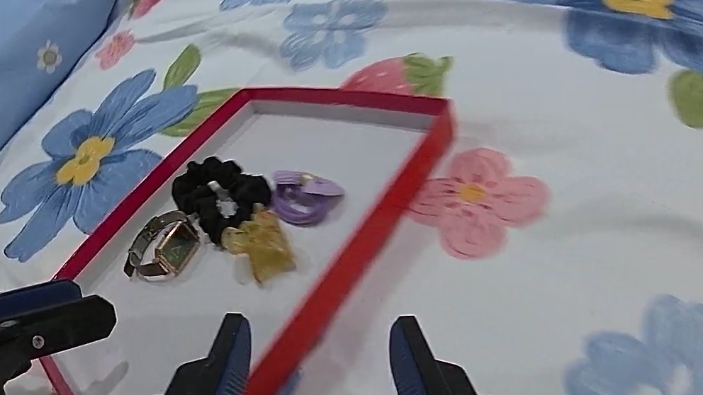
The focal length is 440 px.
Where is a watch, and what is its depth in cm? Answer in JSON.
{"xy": [178, 236], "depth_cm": 28.9}
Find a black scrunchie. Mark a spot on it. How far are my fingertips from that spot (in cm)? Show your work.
Where the fingertips would meet: at (318, 333), depth ≈ 12.9 cm
Black scrunchie: at (193, 198), depth ≈ 31.3 cm
Ahead = object depth − fingertip depth = 31.3 − 12.9 = 18.4 cm
Right of the fingertips ≈ -9.0 cm
Down from the fingertips ≈ -4.7 cm
Straight-line distance = √(ahead² + right² + down²) = √(18.4² + (-9.0)² + (-4.7)²) = 21.0 cm
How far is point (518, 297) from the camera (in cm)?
19.3
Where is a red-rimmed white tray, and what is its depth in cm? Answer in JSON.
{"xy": [378, 144], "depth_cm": 30.4}
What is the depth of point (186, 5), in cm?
55.4
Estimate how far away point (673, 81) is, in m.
0.23
